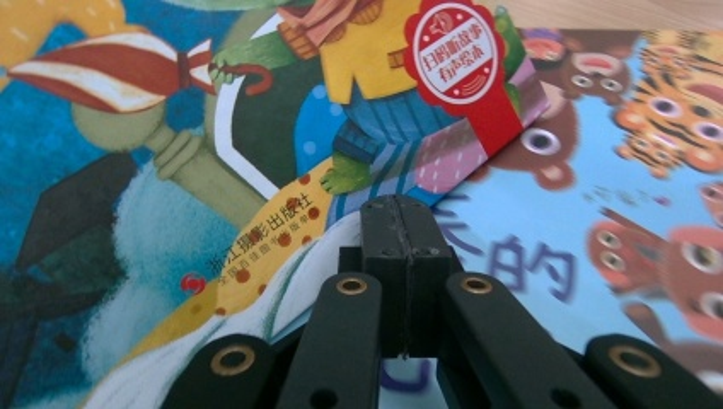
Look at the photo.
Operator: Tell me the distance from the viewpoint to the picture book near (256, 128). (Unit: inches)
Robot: Roughly 4.3 inches.
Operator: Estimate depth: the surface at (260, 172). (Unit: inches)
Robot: The surface at (260, 172) sits about 4.3 inches away.
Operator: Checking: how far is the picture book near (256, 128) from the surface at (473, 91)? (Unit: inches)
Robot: Approximately 2.8 inches.
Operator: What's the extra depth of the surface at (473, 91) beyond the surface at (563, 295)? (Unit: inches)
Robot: I'd say 0.9 inches.
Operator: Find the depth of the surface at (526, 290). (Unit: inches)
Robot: It's about 4.0 inches away.
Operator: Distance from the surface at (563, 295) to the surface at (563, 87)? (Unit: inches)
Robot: About 3.3 inches apart.
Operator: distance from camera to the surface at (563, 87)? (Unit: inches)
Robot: The depth is 5.5 inches.
